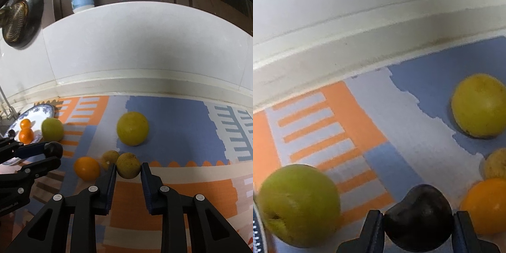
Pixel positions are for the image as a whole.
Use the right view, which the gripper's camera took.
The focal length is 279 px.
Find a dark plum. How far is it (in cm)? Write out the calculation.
Pixel: (418, 224)
Endpoints: (396, 244), (446, 199)
Size in the image = sqrt((446 - 396)^2 + (244 - 199)^2) = 67 px
True size: about 2.9 cm
Depth = focal length * true size / size in the image = 279 * 2.9 / 67 = 12.1 cm
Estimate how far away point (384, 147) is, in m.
0.216
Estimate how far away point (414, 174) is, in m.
0.197
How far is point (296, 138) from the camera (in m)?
0.225
